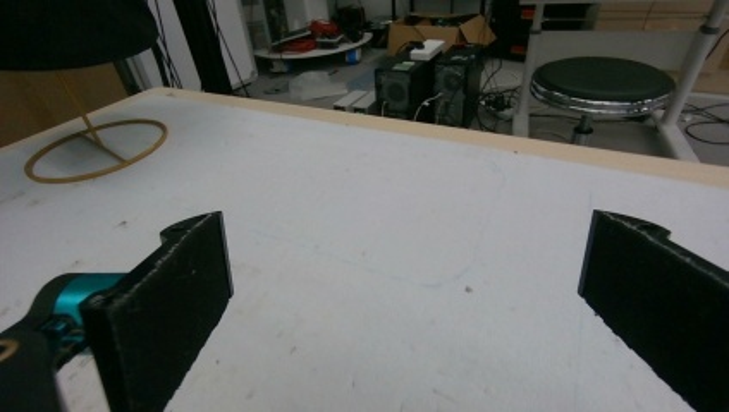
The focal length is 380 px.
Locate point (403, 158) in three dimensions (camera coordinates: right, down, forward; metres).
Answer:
(0.039, -0.047, 0.377)

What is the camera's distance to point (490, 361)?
0.199 meters

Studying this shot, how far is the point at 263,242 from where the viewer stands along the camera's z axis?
292 mm

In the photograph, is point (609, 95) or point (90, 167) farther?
point (609, 95)

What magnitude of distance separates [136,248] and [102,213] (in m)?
0.079

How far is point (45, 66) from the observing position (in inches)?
13.19

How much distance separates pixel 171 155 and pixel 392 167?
0.855 ft

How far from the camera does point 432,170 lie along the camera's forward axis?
355mm

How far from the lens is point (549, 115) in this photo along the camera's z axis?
1.800 meters

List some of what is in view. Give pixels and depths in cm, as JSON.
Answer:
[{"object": "hat", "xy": [73, 30], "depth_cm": 33.9}]

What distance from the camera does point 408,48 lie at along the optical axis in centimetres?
171.3

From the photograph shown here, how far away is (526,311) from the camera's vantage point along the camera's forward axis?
221 millimetres

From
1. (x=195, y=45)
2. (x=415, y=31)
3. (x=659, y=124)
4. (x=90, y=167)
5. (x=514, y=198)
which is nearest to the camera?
(x=514, y=198)

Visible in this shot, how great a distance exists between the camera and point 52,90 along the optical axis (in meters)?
1.551

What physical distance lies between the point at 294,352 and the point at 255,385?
0.026 meters

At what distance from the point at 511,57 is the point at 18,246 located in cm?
288.4

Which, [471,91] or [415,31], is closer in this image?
[471,91]

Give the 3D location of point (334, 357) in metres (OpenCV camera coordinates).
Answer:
(-0.017, 0.085, 0.208)
